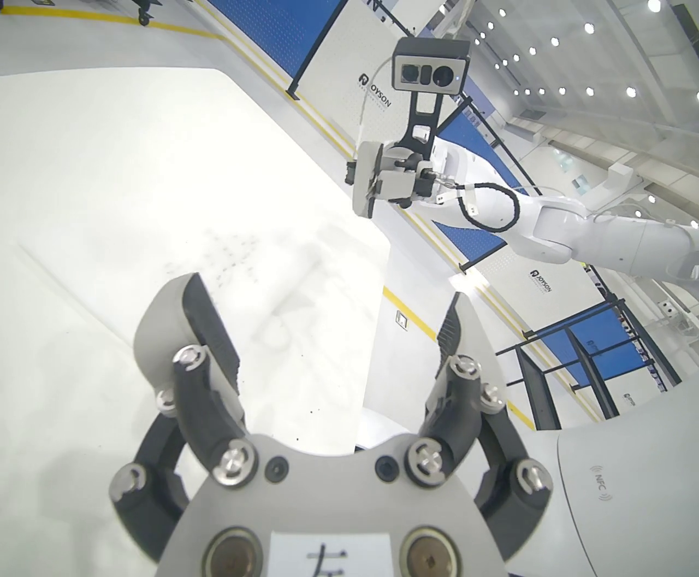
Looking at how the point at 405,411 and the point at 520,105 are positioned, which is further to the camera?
the point at 520,105

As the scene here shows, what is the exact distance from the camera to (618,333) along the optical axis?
11.064 feet

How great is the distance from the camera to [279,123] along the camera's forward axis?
223.3cm

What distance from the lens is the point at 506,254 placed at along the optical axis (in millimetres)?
3384

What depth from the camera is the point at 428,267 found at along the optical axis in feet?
9.933

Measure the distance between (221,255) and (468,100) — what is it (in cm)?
307.7

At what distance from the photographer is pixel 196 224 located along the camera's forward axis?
0.323 m

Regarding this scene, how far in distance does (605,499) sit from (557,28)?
7.386m

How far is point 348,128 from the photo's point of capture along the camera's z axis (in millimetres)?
2880

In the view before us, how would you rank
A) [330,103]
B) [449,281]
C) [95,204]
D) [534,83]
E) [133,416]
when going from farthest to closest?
[534,83], [449,281], [330,103], [95,204], [133,416]

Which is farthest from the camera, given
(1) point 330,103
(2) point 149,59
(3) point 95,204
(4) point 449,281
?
(4) point 449,281

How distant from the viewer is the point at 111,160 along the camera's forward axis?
0.285 meters

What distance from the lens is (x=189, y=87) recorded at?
1.489ft

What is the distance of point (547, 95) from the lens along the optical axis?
5.365 meters

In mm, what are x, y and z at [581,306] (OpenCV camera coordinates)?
(3349, 238, 3453)

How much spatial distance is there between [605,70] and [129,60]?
7001mm

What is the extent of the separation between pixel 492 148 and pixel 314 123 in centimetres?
192.8

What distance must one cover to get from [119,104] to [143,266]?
26.3 cm

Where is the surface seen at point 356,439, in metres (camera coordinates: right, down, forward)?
(0.023, 0.197, 0.338)

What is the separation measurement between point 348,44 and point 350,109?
0.555 meters

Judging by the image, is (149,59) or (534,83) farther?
(534,83)

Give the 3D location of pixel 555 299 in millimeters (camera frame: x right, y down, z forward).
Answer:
(3001, 141, 3519)

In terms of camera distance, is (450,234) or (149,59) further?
(450,234)
